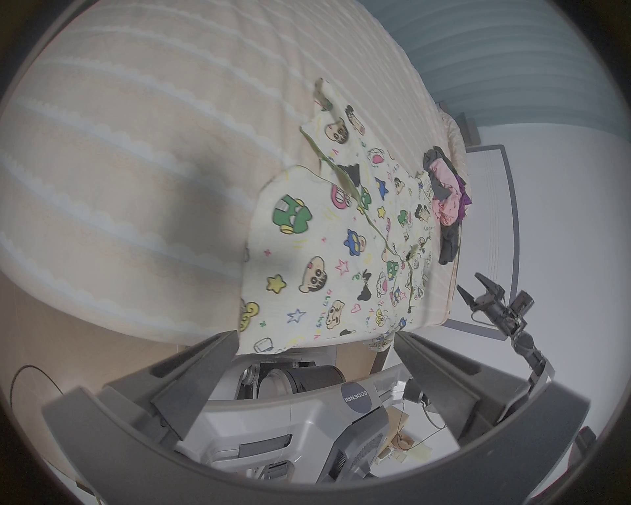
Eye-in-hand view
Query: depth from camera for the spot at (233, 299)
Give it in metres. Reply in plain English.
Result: From the lens, the spot at (233, 299) is about 0.172m away.
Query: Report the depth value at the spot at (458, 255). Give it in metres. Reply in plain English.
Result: Seen from the camera, the spot at (458, 255) lies at a depth of 0.992m.
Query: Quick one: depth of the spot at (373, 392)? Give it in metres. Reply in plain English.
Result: From the look of it, the spot at (373, 392) is 0.302m from the camera.
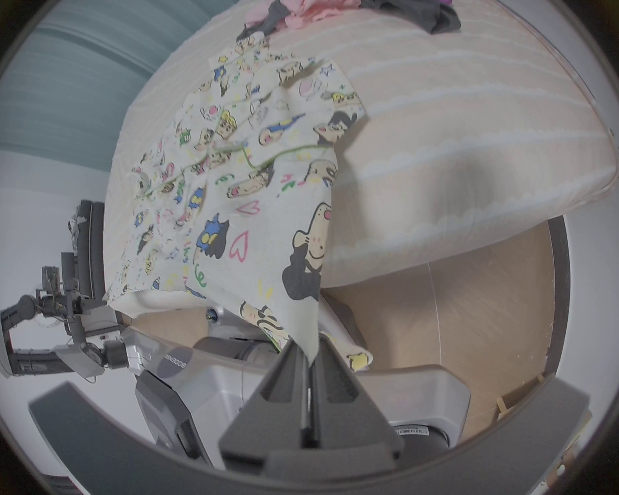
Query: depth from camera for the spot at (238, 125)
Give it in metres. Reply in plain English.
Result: From the lens, the spot at (238, 125) is about 0.225m away.
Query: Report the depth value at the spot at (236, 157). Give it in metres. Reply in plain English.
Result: Seen from the camera, the spot at (236, 157) lies at a depth of 0.191m.
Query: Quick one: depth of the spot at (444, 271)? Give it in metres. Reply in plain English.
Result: From the look of it, the spot at (444, 271) is 0.491m from the camera.
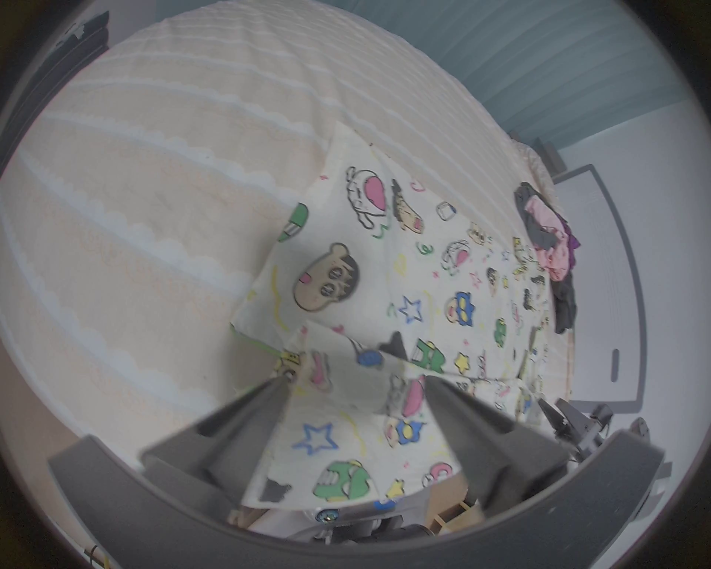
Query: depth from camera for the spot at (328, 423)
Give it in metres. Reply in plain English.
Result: From the lens, the spot at (328, 423) is about 0.099m away.
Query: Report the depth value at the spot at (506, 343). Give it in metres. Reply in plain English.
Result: Seen from the camera, the spot at (506, 343) lies at a depth of 0.250m.
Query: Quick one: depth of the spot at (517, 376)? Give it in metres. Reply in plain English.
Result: From the look of it, the spot at (517, 376) is 0.253m from the camera.
